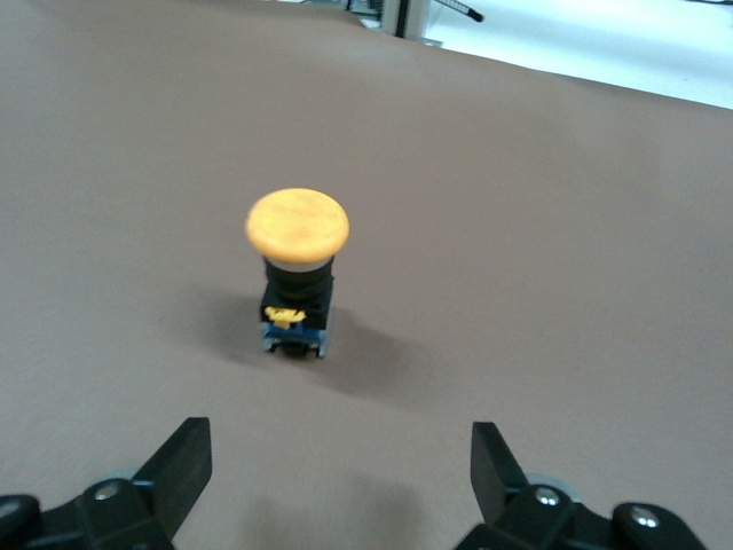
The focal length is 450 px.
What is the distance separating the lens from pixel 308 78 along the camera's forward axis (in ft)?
1.311

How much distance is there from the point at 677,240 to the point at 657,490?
0.186 meters

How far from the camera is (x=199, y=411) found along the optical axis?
18.9 cm

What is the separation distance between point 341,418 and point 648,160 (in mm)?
339

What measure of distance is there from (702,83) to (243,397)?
0.620 meters

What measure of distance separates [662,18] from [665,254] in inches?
23.19

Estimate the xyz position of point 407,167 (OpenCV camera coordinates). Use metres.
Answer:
(0.027, -0.082, 0.324)

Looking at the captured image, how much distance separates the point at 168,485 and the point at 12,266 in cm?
18.4

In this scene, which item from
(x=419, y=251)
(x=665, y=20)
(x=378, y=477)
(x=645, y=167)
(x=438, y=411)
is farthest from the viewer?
(x=665, y=20)

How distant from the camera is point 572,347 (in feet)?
0.757

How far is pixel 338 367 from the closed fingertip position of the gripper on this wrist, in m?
0.051

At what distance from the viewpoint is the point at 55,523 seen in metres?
0.101

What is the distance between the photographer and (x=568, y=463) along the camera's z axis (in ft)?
0.623

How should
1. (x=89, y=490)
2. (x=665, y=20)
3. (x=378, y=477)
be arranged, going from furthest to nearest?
(x=665, y=20), (x=378, y=477), (x=89, y=490)

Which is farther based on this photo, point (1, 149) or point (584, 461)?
point (1, 149)

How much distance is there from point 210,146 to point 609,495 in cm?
31.3

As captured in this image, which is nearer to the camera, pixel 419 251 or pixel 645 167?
pixel 419 251

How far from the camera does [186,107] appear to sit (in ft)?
1.143

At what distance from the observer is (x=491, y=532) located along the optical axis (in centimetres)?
8.6

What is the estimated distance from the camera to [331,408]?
0.196 metres

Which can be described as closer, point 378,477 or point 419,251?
point 378,477

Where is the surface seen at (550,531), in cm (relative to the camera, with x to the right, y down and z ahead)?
(3.8, 5.3, 9.3)

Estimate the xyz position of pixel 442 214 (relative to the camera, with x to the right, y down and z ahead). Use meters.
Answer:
(0.048, -0.043, 0.292)

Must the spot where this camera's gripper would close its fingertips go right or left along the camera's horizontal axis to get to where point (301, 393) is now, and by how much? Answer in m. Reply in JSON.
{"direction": "left", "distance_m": 0.020}

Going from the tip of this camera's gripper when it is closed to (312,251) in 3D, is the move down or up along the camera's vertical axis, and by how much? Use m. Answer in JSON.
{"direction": "up", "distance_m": 0.072}

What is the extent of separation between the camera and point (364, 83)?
0.405 meters

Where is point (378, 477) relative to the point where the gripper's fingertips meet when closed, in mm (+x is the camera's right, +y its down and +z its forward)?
(14, 17, 14)
